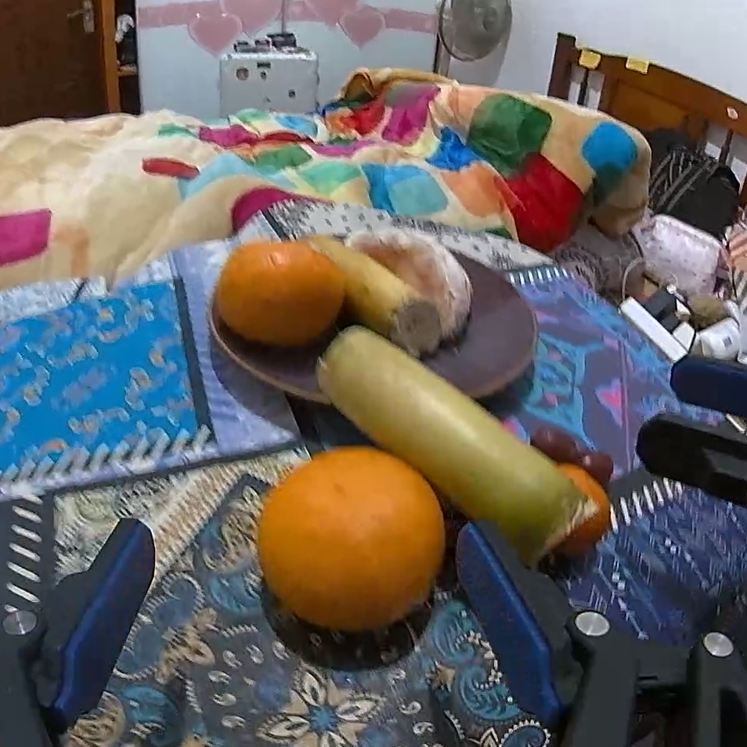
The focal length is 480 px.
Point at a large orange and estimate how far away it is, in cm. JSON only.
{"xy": [351, 532], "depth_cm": 13.6}
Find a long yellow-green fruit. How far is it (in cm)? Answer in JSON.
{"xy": [403, 405], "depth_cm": 16.6}
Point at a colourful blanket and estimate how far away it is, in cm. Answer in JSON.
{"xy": [41, 200], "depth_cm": 51.3}
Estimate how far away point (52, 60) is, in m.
1.749
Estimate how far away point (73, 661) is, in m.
0.064
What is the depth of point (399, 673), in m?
0.141
